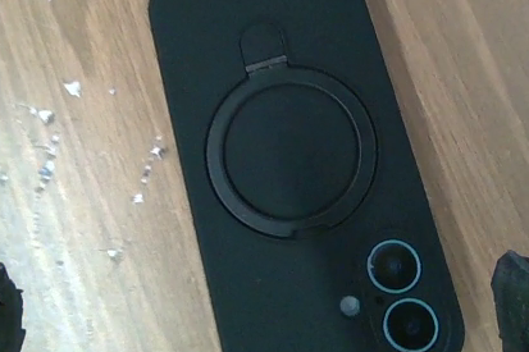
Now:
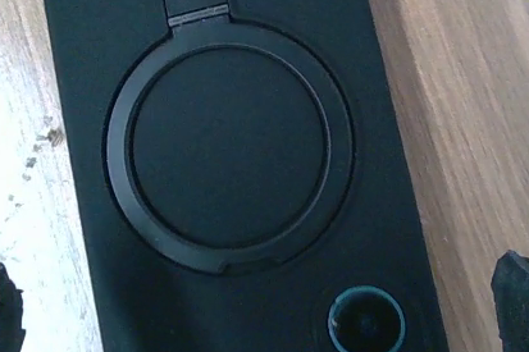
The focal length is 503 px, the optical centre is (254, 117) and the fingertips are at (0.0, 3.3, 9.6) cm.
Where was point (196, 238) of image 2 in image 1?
[272, 213]
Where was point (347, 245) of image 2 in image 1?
[377, 212]
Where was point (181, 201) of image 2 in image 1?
[260, 189]
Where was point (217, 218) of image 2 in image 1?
[285, 199]
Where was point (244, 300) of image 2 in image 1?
[306, 255]
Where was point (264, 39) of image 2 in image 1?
[312, 77]
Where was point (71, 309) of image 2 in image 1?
[180, 272]
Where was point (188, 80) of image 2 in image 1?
[261, 106]
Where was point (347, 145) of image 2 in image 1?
[372, 145]
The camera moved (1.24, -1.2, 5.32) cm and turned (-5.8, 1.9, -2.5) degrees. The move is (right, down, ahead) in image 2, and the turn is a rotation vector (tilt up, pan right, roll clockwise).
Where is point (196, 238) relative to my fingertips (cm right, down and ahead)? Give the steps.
Same point in image 1: (272, 213)
Lens distortion: small
Without the rotation = (272, 213) rotated by (5.8, -1.9, 2.5) degrees = (252, 161)
Disparity in y = 161 − 238 = -77 px
Pixels from centre = 161 − 117 = 44 px
Depth = (focal length × move down − pixels from centre × move ahead) / disparity = (503 × (-1.2) − 44 × 5.32) / (-77) = (-603.6 − 234.08) / (-77) = -837.68 / (-77) = 10.9 cm
Right of the camera = (x − centre x) × depth / focal length = (196 − 254) × 10.9 / 503 = -1.3 cm
Down from the camera = (y − centre y) × depth / focal length = (238 − 117) × 10.9 / 503 = 2.6 cm
Offset = (right, down, depth) − fingertips = (-1.3, 2.6, 10.9) − (0.0, 3.3, 9.6) = (-1.3, -0.7, 1.3) cm
Between the fingers? maybe
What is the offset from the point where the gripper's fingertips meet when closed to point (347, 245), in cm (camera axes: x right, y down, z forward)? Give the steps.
Same point in image 1: (377, 212)
Lens distortion: small
Without the rotation = (377, 212) rotated by (5.8, -1.9, 2.5) degrees = (355, 164)
Disparity in y = 164 − 245 = -81 px
Pixels from centre = 164 − 117 = 47 px
Depth = (focal length × move down − pixels from centre × move ahead) / disparity = (503 × (-1.2) − 47 × 5.32) / (-81) = (-603.6 − 250.04) / (-81) = -853.64 / (-81) = 10.5 cm
Right of the camera = (x − centre x) × depth / focal length = (347 − 254) × 10.5 / 503 = 1.9 cm
Down from the camera = (y − centre y) × depth / focal length = (245 − 117) × 10.5 / 503 = 2.7 cm
Offset = (right, down, depth) − fingertips = (1.9, 2.7, 10.5) − (0.0, 3.3, 9.6) = (1.9, -0.6, 0.9) cm
Between the fingers? maybe
